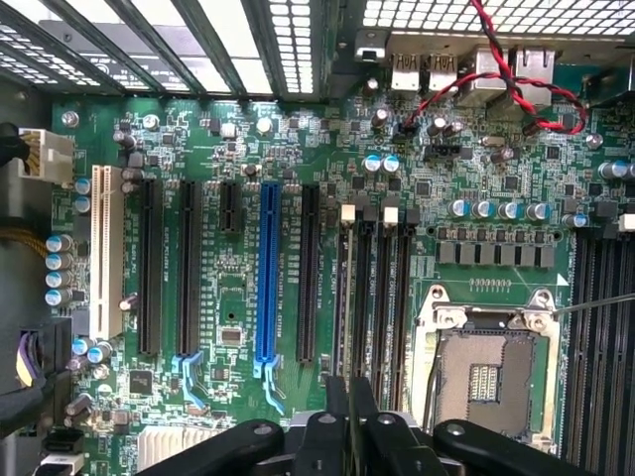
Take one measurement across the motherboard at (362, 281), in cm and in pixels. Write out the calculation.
Physical size ≈ 27.1 cm
Edge pixels: (51, 286), (574, 278)
Apparent size = √((574 − 51)² + (286 − 278)²) = 523 px
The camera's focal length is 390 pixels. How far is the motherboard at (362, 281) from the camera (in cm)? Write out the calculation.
Distance from the camera = focal length × physical size ÷ apparent size = 390 × 27.1 ÷ 523 = 20.2 cm
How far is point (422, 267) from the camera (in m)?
0.204
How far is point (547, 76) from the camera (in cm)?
17.0
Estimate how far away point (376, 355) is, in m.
0.205
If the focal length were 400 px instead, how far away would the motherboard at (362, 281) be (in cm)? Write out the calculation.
Distance from the camera = focal length × physical size ÷ apparent size = 400 × 27.1 ÷ 523 = 20.7 cm
